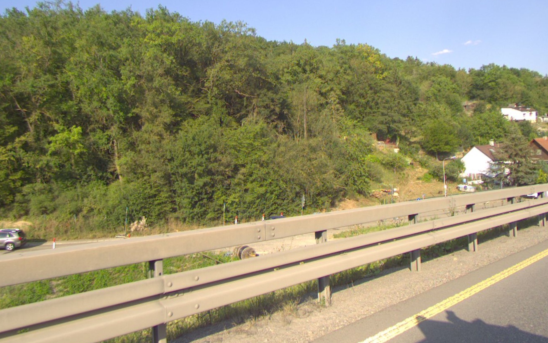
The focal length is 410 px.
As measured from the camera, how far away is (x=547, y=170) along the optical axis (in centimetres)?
7369

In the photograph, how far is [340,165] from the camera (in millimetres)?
57672

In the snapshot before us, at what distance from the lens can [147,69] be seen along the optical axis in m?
48.2

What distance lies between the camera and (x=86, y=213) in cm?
4268

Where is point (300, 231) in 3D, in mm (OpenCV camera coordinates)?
(2777, 6229, 45093)

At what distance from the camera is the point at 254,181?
48350mm

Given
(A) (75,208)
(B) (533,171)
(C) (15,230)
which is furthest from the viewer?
(B) (533,171)

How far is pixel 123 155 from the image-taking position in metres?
45.9

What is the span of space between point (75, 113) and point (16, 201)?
1156cm

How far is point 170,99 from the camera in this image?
48985 mm

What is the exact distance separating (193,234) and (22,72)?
81.7 ft

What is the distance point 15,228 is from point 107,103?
15.2m

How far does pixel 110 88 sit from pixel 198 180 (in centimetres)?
1362

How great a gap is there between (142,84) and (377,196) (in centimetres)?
3926

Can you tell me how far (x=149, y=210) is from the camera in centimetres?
4369

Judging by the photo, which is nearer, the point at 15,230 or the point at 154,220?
the point at 15,230

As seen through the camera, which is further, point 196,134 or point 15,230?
point 196,134

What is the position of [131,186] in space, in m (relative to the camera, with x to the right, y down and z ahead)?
(-15.26, 1.60, 42.83)

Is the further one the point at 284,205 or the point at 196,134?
the point at 284,205

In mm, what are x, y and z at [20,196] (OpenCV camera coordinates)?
(-27225, 2619, 41994)

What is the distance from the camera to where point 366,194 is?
6516 centimetres

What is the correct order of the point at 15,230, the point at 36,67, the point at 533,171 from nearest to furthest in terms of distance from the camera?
the point at 15,230 < the point at 36,67 < the point at 533,171

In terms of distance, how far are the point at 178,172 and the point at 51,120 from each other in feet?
59.2
